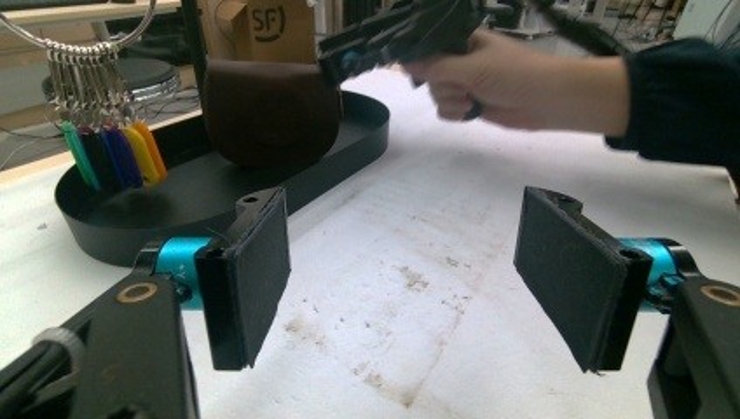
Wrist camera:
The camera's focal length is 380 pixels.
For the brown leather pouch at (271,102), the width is 10.8 cm.
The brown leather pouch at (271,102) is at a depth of 29.6 cm.
